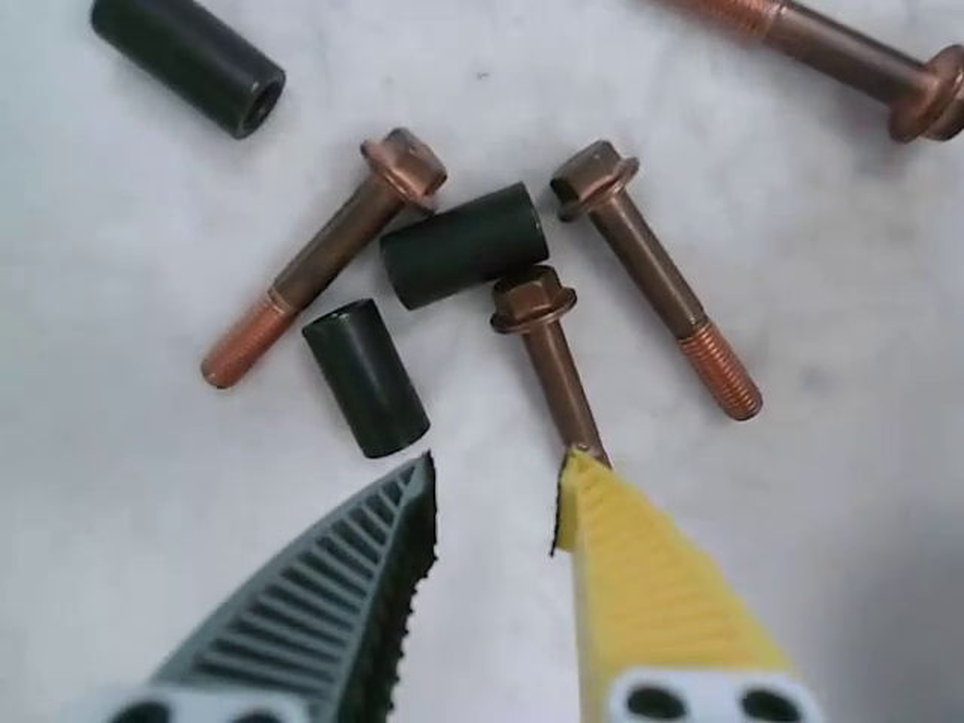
Do you know how wide the crosswise sleeve is in cm? Leave out the unit.
Answer:
1.8
What depth would a depth sensor at the camera report for the crosswise sleeve in cm? Leave out the unit.
Answer:
15.4
What's your best estimate of how long the crosswise sleeve is in cm? Leave out the unit.
Answer:
3.7
